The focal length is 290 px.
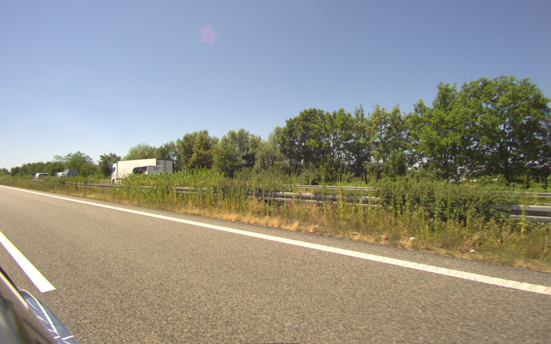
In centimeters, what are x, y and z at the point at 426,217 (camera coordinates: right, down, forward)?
(336, 97, 619)

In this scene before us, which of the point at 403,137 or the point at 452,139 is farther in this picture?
the point at 403,137

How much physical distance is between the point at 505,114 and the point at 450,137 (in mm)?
3984

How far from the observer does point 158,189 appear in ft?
46.8

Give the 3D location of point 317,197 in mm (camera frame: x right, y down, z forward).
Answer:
(1378, 771, 8575)

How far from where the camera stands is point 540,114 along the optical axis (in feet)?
70.1

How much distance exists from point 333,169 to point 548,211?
87.0 feet

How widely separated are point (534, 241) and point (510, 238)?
0.41 m

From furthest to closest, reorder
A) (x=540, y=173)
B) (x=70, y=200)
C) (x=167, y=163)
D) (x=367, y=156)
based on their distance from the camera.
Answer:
(x=167, y=163) > (x=367, y=156) > (x=540, y=173) > (x=70, y=200)

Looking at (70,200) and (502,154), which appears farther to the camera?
(502,154)

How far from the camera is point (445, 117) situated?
26646mm

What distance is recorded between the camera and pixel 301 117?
3686cm

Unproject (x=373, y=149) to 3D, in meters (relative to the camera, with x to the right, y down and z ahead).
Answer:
(12.75, -2.64, 35.64)

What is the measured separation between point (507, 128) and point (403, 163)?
8296mm

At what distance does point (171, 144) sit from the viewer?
190 feet

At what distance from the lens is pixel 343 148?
113 feet

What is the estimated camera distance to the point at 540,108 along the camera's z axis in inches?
902

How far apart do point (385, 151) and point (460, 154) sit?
22.7 ft

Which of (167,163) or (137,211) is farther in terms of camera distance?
(167,163)

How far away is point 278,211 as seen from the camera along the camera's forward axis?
9.47 m

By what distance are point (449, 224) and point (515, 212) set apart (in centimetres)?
119

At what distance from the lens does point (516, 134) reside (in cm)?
2334

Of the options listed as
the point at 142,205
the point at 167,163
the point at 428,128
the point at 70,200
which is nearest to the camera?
the point at 142,205
